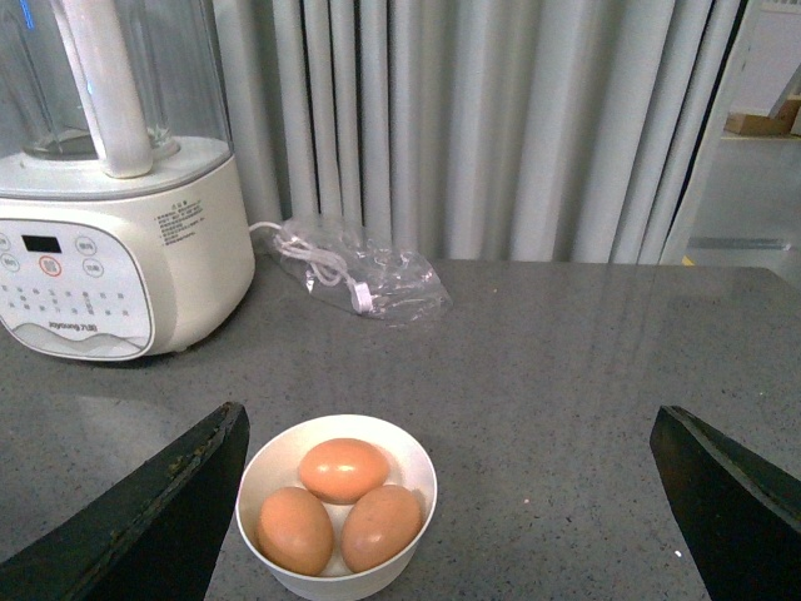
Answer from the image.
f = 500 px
In the end effector frame, the vertical misalignment between the approach axis and the bowl near <269, 468> is 17.9 cm down.
The TCP must translate sideways to align with the bowl near <269, 468>, by 9.3 cm to the left.
The z-distance from the camera to the bowl near <269, 468> is 31.8 cm.
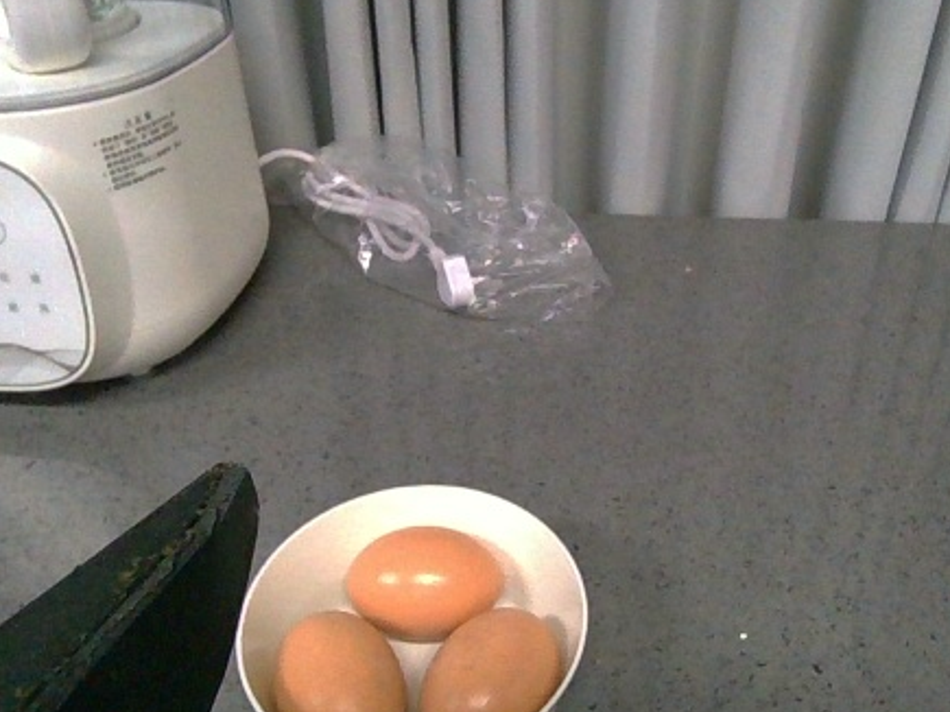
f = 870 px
In the end effector frame, the vertical misalignment between the approach axis and the bowl near <295, 564> is 17.6 cm down.
The TCP must translate sideways to align with the bowl near <295, 564>, by 9.3 cm to the left.
The z-distance from the camera to the bowl near <295, 564> is 32.0 cm.
